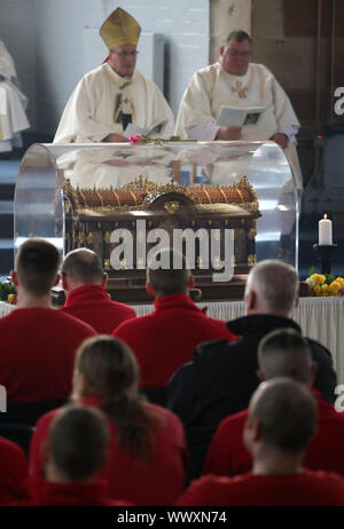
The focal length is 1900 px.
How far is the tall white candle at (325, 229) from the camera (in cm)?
1340.7
